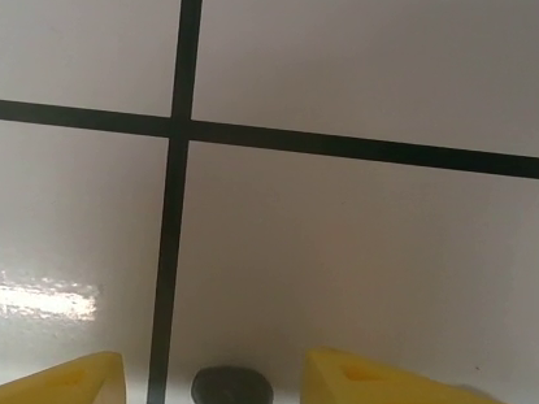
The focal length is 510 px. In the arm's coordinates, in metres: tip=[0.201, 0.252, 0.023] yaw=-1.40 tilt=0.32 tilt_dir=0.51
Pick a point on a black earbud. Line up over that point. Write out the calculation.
Black earbud: at (231, 396)
Where the gripper would land: (219, 340)
Gap right in the picture ≈ 0.004 m
Gap up in the picture ≈ -0.009 m
Picture right, in the arm's axes = (cos(yaw), sin(yaw)) = (cos(-1.40), sin(-1.40)) = (0.170, -0.985)
Picture up, in the arm's axes = (-sin(yaw), cos(yaw)) = (0.985, 0.170)
Move = gap right × picture right + gap up × picture up = 0.004 × (0.170, -0.985) + (-0.009) × (0.985, 0.170) = (-0.008, -0.005) m
Target = tip + move = (0.201, 0.252) + (-0.008, -0.005) = (0.193, 0.247) m
Length of the move = √((-0.008)² + (-0.005)²) = 0.009 m
Lined up before moving (within 0.02 m)? 0.009 < 0.02, so yes
